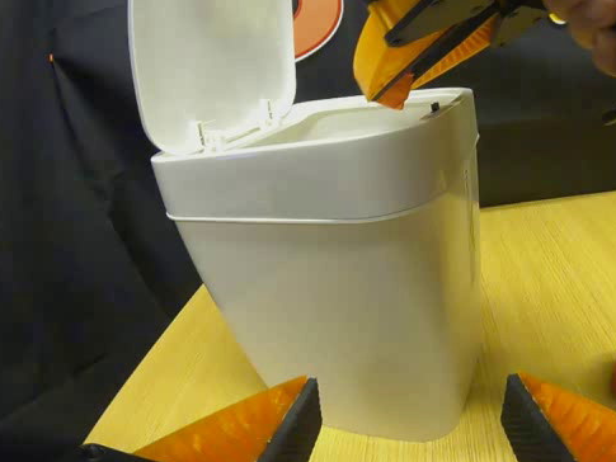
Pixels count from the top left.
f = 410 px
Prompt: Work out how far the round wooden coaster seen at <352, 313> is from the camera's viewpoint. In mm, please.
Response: No round wooden coaster visible.

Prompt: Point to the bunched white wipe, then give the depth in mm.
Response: Not visible.

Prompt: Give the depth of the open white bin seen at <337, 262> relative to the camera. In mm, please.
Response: 219

